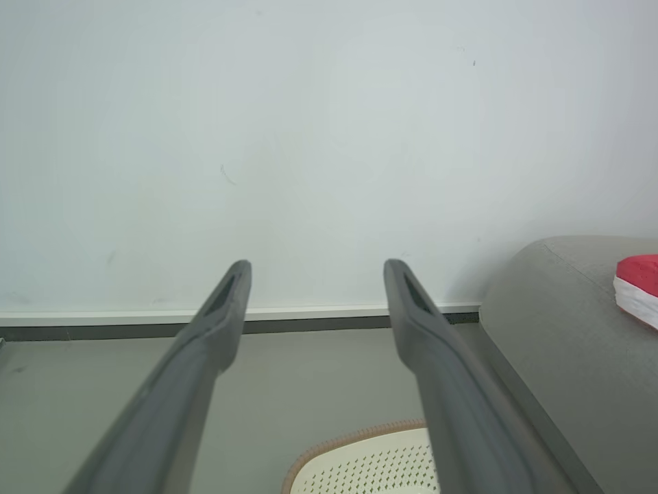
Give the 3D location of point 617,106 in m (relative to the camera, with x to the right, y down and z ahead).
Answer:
(0.595, -0.291, 0.696)

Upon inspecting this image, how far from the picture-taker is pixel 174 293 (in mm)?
654

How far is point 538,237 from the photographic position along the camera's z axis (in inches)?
33.01

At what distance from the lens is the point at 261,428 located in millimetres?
569

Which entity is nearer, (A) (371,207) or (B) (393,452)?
(B) (393,452)

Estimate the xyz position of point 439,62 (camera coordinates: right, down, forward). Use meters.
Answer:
(0.186, -0.312, 0.576)

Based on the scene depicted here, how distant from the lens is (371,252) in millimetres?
732

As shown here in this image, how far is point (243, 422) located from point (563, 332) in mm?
576

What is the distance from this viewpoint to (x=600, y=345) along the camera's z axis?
51.2cm

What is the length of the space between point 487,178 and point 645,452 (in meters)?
0.52

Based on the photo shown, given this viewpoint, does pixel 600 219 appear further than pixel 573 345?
Yes

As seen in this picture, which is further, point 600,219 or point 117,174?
point 600,219

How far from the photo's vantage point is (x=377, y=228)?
2.315 feet

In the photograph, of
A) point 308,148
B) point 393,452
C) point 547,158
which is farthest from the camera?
point 547,158

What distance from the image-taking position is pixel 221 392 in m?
0.61

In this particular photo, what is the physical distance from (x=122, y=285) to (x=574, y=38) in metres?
0.95

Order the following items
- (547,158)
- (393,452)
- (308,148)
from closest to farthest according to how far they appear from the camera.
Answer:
(393,452) → (308,148) → (547,158)

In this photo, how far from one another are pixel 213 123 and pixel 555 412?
2.471 feet

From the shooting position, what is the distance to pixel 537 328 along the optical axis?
0.61m

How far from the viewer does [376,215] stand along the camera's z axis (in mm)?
692

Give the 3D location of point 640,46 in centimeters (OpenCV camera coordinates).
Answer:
(59.6, -38.3, 63.7)

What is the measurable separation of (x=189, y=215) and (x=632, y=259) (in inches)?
28.46

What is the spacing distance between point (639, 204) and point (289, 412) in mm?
986
